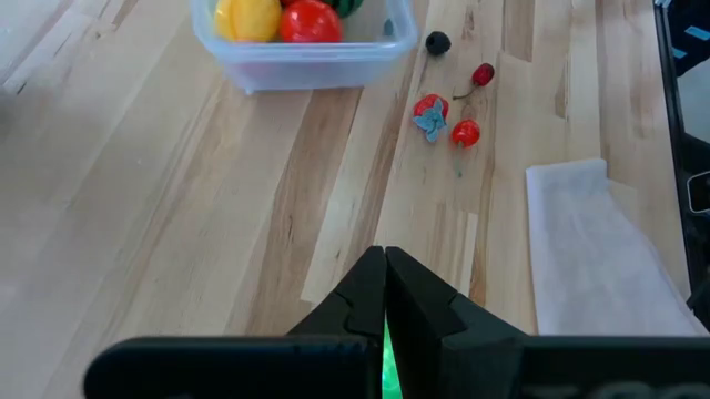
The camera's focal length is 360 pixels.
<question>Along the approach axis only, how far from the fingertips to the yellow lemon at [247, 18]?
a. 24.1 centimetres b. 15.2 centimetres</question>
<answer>a</answer>
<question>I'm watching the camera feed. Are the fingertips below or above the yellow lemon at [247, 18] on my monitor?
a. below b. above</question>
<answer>a</answer>
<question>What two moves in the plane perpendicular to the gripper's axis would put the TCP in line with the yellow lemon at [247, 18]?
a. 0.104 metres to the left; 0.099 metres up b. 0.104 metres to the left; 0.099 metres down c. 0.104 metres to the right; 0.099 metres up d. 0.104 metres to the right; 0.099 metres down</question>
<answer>a</answer>
